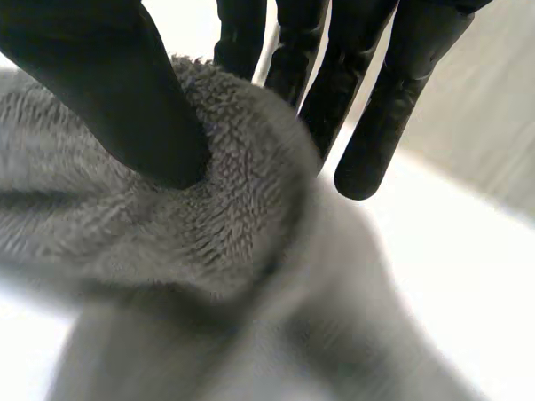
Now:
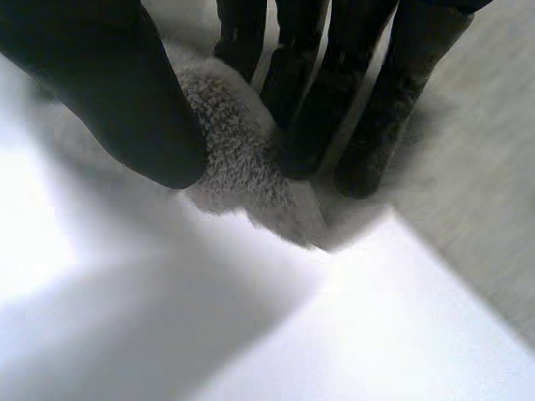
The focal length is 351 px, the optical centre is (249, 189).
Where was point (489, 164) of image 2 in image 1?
out of view
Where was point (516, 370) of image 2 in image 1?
out of view
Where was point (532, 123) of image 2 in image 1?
out of view
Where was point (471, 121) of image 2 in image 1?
out of view
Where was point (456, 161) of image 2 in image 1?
out of view
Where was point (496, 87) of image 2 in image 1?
out of view
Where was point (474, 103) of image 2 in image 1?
out of view
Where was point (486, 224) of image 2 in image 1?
out of view
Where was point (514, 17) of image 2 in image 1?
out of view
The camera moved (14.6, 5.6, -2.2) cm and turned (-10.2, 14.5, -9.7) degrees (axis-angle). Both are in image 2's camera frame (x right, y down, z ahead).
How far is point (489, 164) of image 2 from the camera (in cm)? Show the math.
Match in image 1: out of view, so can't triangulate
Estimated depth ≈ 50.4 cm
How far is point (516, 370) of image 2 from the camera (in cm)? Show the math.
Match in image 1: out of view, so can't triangulate
Estimated depth ≈ 44.7 cm
